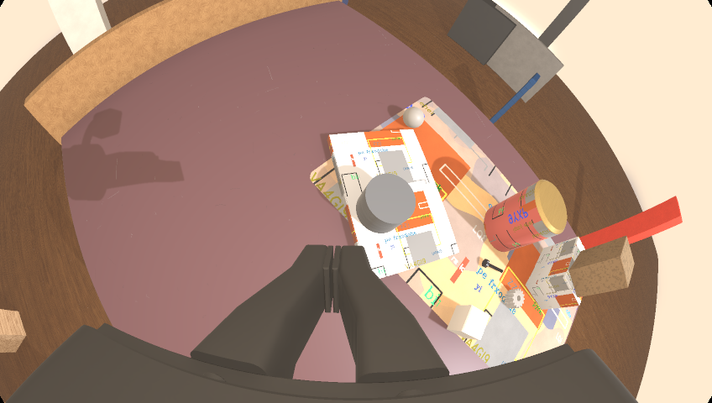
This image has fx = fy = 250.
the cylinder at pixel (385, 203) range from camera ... 10.1 inches
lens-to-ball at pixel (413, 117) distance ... 13.7 inches
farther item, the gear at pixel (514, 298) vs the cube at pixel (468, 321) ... the gear
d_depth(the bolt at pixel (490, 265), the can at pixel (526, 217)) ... 2.0 inches
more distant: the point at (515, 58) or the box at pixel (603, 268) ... the point at (515, 58)
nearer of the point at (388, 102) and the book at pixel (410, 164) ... the book at pixel (410, 164)
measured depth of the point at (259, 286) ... 9.6 inches
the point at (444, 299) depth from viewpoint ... 11.3 inches
